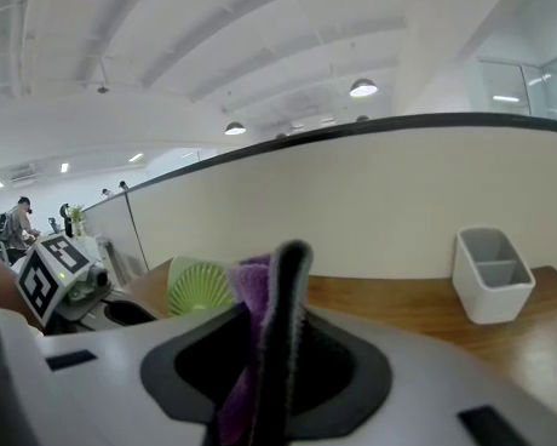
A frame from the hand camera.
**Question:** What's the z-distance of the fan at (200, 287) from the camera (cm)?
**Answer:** 17.0 cm

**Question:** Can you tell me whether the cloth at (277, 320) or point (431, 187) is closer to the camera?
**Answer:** the cloth at (277, 320)

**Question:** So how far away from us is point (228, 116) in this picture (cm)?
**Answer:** 509.6 cm

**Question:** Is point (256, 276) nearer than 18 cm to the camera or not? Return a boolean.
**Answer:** true

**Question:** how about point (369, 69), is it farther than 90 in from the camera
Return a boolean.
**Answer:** true

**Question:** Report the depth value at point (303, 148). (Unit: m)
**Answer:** 0.303 m

